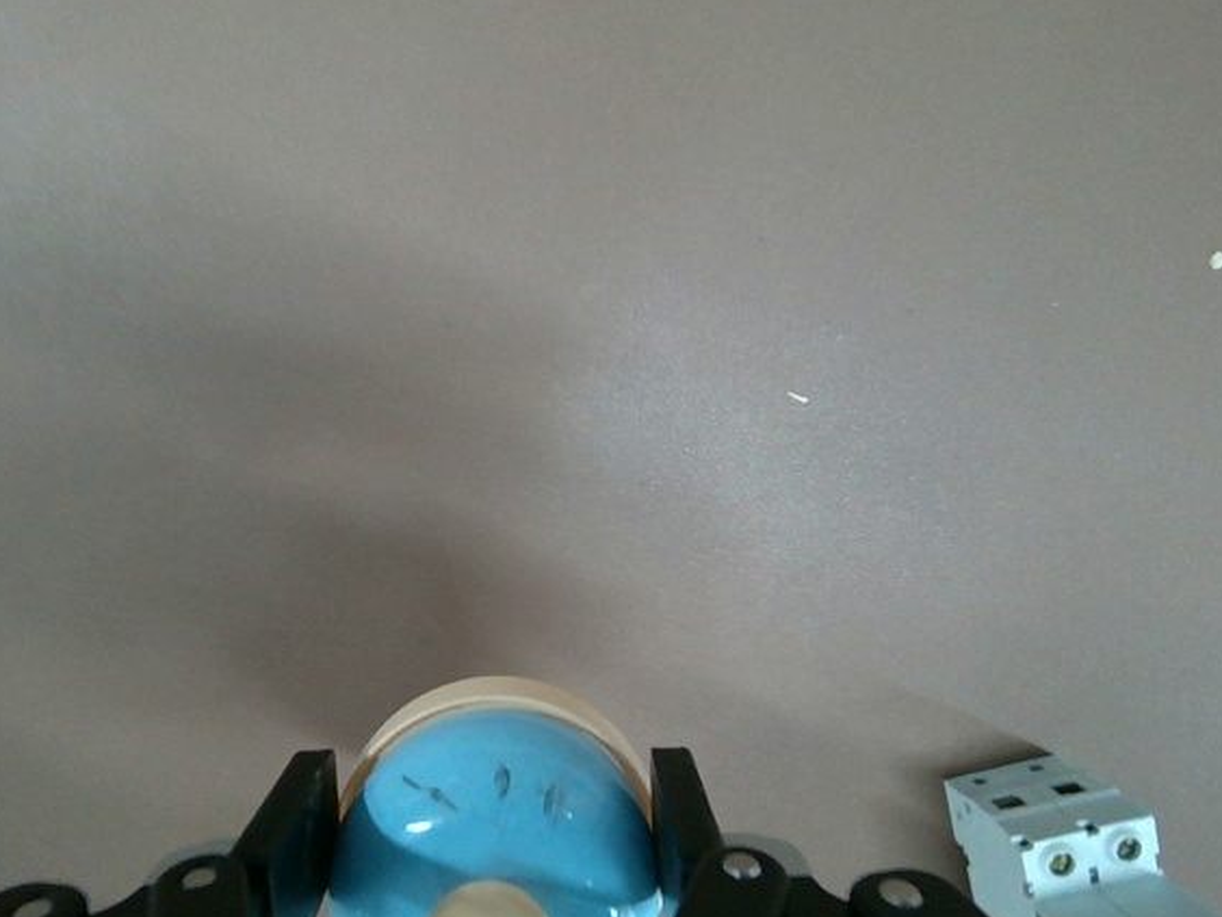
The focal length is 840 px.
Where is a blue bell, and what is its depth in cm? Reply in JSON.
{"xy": [492, 861], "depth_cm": 13.0}
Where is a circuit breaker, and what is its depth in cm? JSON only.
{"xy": [1082, 881], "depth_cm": 21.6}
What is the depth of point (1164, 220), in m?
0.24
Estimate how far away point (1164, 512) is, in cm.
25.0
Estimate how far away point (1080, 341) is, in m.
0.24
